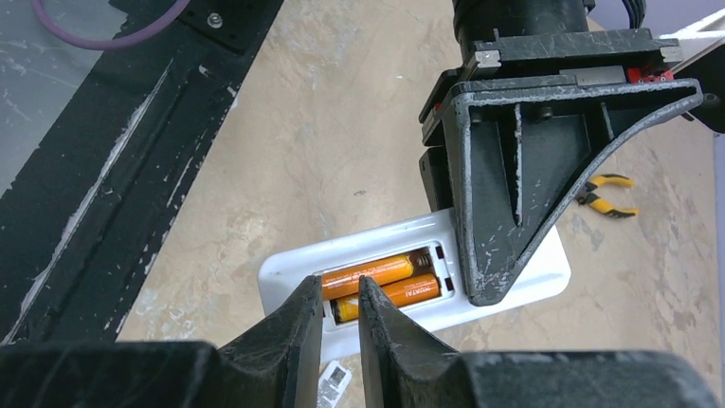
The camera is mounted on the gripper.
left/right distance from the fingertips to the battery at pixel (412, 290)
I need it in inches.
1.2 in right.
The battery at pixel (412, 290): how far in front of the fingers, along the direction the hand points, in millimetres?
10 mm.
